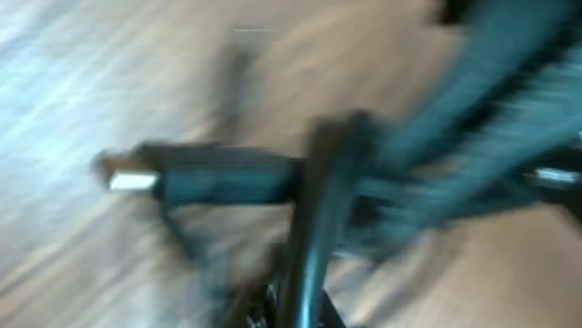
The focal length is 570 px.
Input: Camera distance of the surface at [525, 285] (cm)?
Output: It's about 45.3 cm away.
Input: For the surface at [525, 203] and the surface at [23, 4], whose distance to the camera is larger?
Output: The more distant is the surface at [23, 4].
Input: delta depth the surface at [216, 104] vs the surface at [372, 191] (cm)?
Output: The surface at [216, 104] sits 21.3 cm further back.
Input: Camera distance of the surface at [176, 85] (cm)?
Output: About 34.0 cm from the camera.
